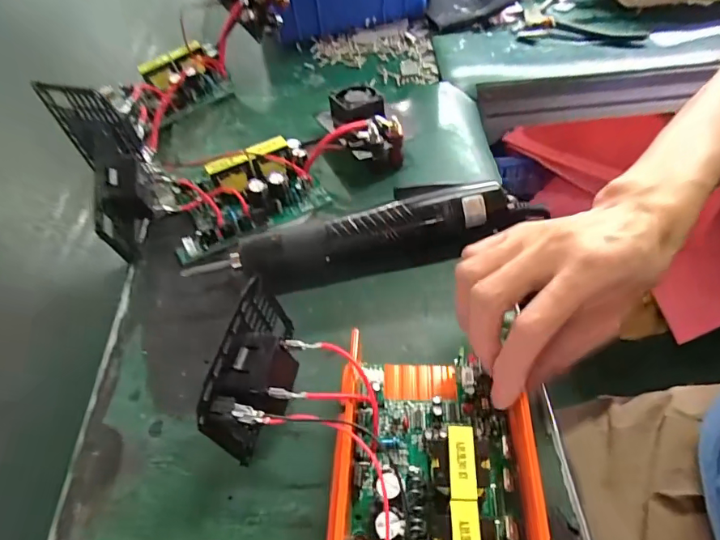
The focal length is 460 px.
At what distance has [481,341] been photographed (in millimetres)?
241

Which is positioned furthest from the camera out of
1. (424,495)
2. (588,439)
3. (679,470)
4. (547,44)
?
(547,44)

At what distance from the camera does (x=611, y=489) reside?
0.421 meters

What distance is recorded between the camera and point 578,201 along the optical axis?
1.095m

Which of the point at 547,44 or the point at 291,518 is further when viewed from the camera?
the point at 547,44

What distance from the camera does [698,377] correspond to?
1036 millimetres

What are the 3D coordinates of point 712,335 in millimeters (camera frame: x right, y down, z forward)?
(776, 144, 988)

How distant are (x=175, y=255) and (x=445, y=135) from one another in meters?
0.253

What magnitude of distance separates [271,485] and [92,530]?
95mm

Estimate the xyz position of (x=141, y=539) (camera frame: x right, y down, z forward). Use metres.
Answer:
(-0.115, 0.142, 0.246)

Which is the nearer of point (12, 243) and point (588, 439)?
point (588, 439)

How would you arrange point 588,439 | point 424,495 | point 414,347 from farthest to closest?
point 588,439, point 414,347, point 424,495

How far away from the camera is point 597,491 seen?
1.396 feet

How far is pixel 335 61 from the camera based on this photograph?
532 millimetres

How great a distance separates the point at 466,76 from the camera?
0.507 metres

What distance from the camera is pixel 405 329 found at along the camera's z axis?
0.314 metres

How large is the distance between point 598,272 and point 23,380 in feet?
3.010

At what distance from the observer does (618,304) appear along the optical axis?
0.242 metres

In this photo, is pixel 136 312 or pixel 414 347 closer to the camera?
pixel 414 347

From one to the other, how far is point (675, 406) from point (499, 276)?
1.083ft

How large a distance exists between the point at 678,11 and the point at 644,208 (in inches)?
15.99

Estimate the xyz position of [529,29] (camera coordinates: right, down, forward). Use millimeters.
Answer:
(194, -274, 530)

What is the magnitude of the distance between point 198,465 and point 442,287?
0.194 metres
